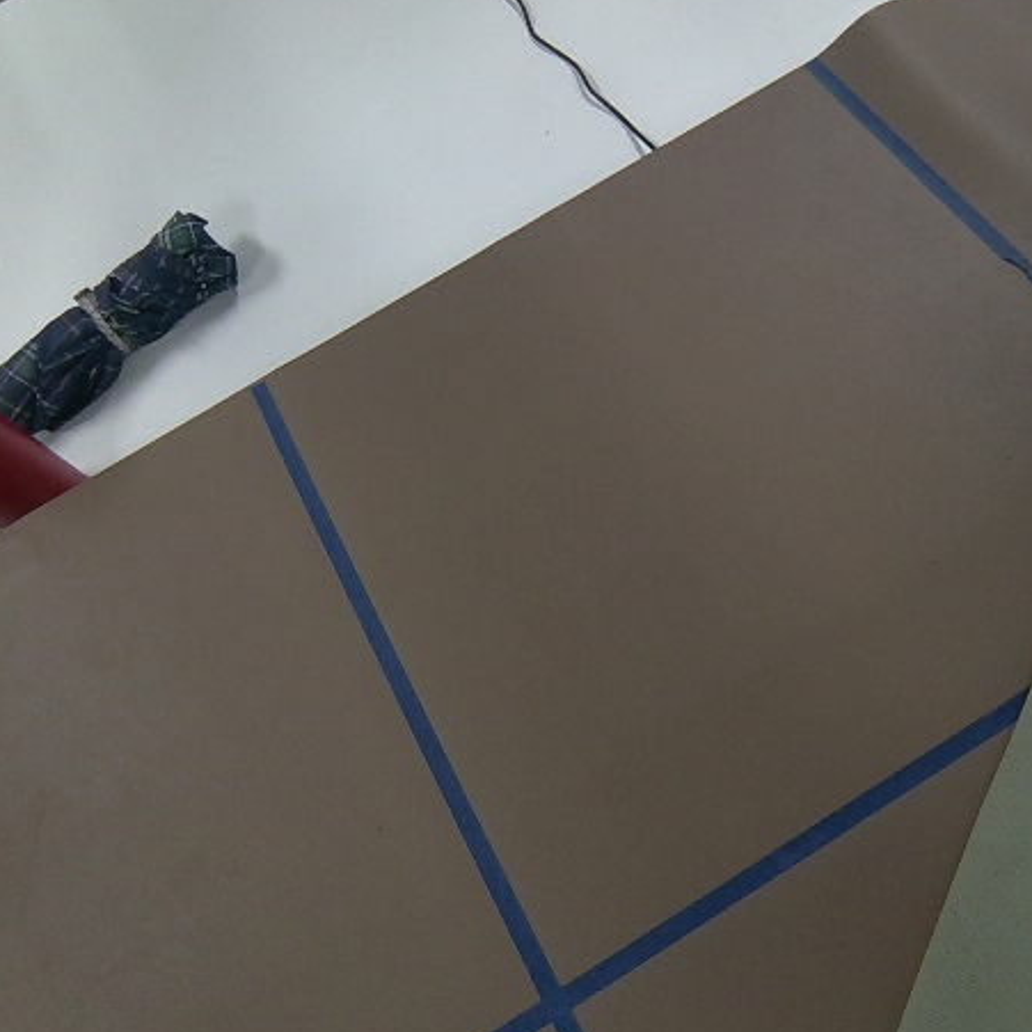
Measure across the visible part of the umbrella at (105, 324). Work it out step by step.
Physical size ~ 5.5 cm
Edge pixels: (79, 293), (129, 353)
Size in pixels = sqrt((129 - 79)**2 + (353 - 293)**2) = 78 px
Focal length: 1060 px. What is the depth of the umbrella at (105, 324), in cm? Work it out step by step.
Depth = focal length * physical size / size in pixels = 1060 * 5.5 / 78 = 74.7 cm
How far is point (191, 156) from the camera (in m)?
0.89
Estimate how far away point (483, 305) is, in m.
0.64
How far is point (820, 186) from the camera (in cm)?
62.9
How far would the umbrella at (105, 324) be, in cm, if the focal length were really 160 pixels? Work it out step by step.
Depth = focal length * physical size / size in pixels = 160 * 5.5 / 78 = 11.3 cm
